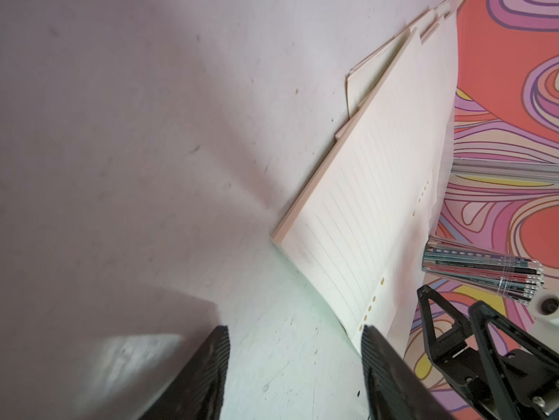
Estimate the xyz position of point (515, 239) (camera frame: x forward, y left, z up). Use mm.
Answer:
(557, -595, -70)

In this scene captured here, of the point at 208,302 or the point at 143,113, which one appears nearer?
the point at 143,113

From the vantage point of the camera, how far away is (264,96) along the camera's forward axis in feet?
0.31

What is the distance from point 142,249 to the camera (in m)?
0.07

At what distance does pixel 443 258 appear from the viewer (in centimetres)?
48.1

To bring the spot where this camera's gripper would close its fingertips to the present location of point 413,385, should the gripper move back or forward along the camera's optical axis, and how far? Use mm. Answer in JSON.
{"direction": "back", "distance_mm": 32}

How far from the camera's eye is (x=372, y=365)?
0.266ft

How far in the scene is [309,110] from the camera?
118 mm

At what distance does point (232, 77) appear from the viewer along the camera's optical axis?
0.08 meters

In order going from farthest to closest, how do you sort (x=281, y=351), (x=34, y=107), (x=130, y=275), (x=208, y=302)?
(x=281, y=351)
(x=208, y=302)
(x=130, y=275)
(x=34, y=107)

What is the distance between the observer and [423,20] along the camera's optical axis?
0.21 metres

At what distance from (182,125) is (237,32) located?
0.122 ft

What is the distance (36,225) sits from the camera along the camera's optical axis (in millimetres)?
56

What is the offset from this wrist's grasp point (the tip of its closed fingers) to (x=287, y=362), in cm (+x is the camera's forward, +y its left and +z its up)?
(5.3, 0.0, -4.0)

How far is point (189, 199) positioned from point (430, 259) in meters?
0.56

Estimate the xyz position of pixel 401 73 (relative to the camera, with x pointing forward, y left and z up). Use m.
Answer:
(0.182, -0.099, 0.103)

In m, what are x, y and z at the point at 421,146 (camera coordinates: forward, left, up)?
(0.279, -0.176, 0.074)

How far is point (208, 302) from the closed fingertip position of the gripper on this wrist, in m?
0.04

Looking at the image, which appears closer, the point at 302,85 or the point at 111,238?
the point at 111,238

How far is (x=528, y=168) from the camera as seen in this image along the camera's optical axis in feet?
1.91

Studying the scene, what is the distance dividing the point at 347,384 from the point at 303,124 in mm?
261

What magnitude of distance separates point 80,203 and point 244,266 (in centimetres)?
6.2

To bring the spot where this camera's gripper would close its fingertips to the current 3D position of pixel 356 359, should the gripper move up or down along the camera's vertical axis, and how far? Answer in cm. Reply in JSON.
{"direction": "down", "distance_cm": 10.8}

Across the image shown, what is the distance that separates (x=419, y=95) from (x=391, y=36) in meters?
0.09

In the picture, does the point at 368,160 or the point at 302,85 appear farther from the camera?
the point at 368,160

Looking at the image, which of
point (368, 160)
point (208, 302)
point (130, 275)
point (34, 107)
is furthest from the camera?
point (368, 160)

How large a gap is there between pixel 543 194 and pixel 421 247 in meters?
0.41
